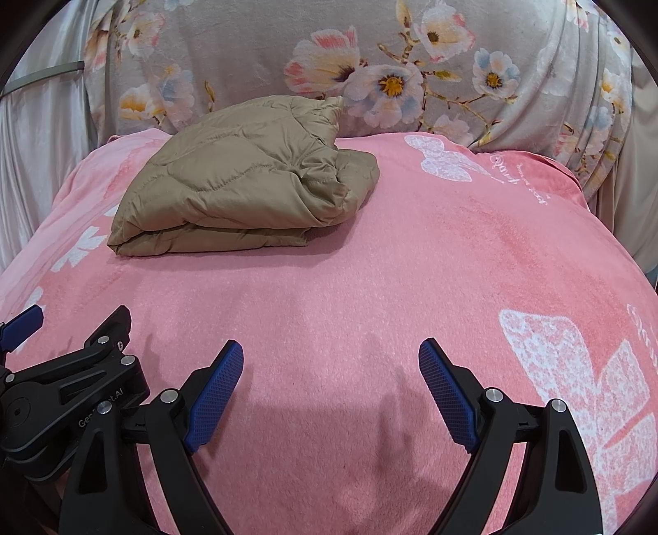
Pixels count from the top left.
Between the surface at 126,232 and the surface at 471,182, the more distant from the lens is the surface at 471,182.
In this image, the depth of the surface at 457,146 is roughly 0.593 meters.
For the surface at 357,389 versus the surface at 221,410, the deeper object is the surface at 357,389.
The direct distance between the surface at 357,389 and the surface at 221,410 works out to 0.079 meters.
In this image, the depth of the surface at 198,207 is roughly 0.182 meters.
